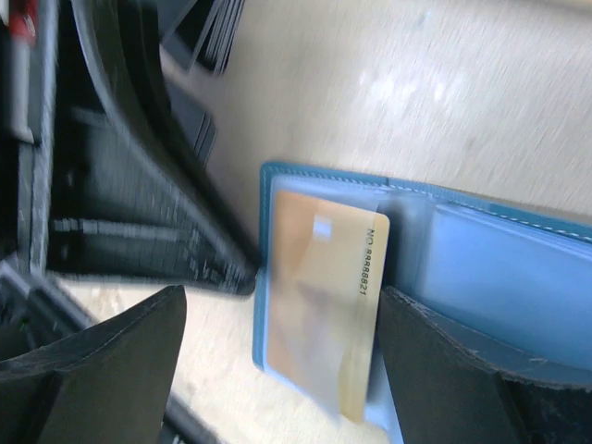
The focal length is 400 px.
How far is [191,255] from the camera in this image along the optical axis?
0.160 meters

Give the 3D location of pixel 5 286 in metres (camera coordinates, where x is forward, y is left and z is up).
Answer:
(0.414, 0.311, -0.069)

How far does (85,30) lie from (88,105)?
0.025 metres

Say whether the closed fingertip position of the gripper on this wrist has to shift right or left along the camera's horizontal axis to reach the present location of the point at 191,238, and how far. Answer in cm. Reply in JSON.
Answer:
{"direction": "left", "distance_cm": 3.4}

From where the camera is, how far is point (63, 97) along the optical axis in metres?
0.123

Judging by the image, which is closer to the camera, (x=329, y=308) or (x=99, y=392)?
(x=99, y=392)

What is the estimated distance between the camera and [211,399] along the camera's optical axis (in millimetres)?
241

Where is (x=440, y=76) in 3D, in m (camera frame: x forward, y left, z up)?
(0.134, -0.048, 0.048)

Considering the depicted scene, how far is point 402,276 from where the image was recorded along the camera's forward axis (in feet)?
0.501

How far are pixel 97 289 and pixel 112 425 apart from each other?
25.3 centimetres

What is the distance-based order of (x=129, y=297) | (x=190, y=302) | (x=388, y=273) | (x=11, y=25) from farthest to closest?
(x=129, y=297) > (x=190, y=302) > (x=388, y=273) > (x=11, y=25)

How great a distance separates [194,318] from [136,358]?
145 mm

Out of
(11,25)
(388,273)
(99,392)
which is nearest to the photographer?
(99,392)

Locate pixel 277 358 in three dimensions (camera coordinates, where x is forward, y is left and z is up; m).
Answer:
(0.185, 0.009, -0.063)

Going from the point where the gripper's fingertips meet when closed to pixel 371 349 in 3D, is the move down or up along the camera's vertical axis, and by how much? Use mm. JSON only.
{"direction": "down", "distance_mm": 21}

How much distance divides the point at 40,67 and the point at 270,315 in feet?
0.423

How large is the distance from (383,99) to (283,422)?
6.45 inches

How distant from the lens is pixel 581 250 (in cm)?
11.8

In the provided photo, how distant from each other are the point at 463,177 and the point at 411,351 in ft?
0.202

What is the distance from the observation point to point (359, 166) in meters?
0.157

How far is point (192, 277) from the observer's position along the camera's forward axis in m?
0.164

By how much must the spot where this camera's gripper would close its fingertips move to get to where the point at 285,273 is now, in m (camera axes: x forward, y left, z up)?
(0.026, -0.002, 0.006)

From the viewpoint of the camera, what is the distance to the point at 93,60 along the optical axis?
0.117m

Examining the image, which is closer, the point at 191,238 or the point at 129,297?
the point at 191,238

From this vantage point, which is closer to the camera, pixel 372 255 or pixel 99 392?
pixel 99 392

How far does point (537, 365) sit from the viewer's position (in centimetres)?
7.8

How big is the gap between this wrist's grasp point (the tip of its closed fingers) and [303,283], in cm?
2.3
